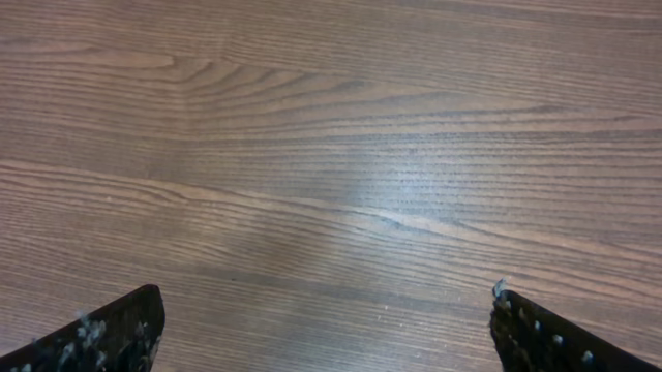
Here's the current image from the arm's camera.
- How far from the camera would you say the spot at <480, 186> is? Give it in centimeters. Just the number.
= 30.6
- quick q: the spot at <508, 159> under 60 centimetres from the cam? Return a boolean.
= true
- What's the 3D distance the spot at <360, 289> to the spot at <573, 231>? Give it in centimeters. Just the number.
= 19.8
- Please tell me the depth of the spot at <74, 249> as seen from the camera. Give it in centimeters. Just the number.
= 30.9
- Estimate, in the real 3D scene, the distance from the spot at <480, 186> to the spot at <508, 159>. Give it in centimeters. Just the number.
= 3.7
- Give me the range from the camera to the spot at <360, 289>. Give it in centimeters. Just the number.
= 29.7
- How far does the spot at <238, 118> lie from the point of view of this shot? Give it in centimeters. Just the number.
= 32.0
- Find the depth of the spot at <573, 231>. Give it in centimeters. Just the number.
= 29.9
